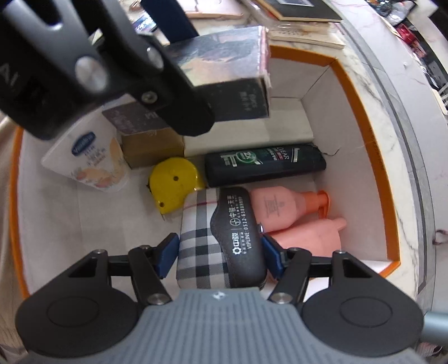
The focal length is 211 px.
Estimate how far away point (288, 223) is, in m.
0.193
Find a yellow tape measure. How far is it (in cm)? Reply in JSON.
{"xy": [174, 185], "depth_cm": 19.4}
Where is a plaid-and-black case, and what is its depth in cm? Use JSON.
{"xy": [221, 238], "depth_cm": 12.1}
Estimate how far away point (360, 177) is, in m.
0.170
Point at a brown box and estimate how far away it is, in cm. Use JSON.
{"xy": [151, 148], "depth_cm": 18.0}
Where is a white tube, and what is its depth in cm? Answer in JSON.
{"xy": [89, 160], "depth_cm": 13.4}
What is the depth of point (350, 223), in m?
0.189
